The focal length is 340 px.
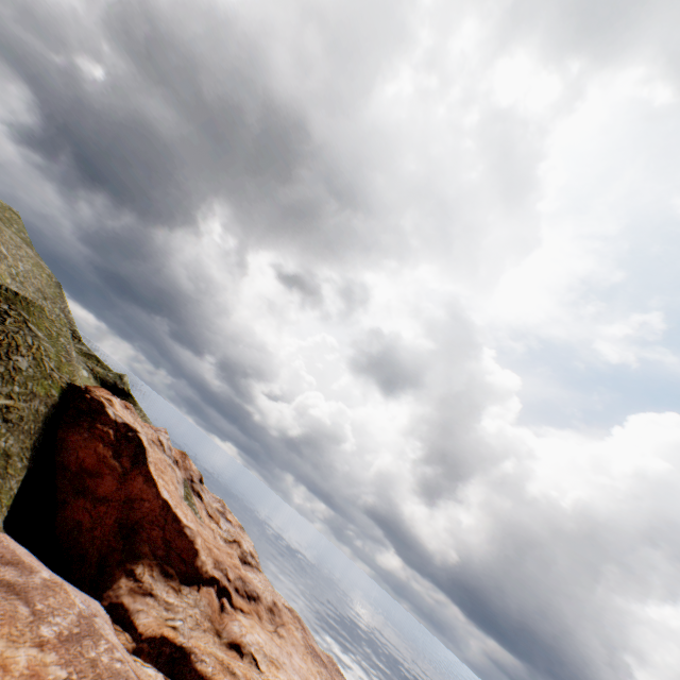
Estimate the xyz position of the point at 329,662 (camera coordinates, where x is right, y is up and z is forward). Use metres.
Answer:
(-1.35, -43.01, 45.34)

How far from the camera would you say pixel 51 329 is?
126 ft

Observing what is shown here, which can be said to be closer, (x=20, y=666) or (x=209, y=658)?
(x=20, y=666)

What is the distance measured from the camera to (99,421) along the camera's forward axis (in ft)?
117

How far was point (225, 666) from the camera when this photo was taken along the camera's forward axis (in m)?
28.0

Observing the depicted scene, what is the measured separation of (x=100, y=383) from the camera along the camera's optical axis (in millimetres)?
52250

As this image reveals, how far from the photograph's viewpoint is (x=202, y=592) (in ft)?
113

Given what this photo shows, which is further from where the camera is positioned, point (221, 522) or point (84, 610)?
point (221, 522)

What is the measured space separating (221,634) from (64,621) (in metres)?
19.9

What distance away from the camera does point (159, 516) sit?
110 ft

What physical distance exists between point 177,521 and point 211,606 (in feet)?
29.4

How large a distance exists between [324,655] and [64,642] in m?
40.7

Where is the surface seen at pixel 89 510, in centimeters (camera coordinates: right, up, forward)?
(-2263, -1542, 3075)

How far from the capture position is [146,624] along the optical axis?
27.2 metres

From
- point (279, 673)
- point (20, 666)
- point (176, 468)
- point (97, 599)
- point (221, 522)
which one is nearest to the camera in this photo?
point (20, 666)

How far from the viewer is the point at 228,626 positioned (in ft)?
111

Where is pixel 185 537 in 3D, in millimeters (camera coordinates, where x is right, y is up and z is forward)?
(-15815, -20162, 34781)

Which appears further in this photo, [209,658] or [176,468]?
[176,468]

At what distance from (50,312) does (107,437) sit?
56.7 feet

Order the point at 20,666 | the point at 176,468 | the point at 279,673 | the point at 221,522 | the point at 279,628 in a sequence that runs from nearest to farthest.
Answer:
the point at 20,666 < the point at 279,673 < the point at 279,628 < the point at 176,468 < the point at 221,522

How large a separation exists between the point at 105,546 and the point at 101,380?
102ft

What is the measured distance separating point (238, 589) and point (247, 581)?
83.6 inches

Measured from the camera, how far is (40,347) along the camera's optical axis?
113 feet
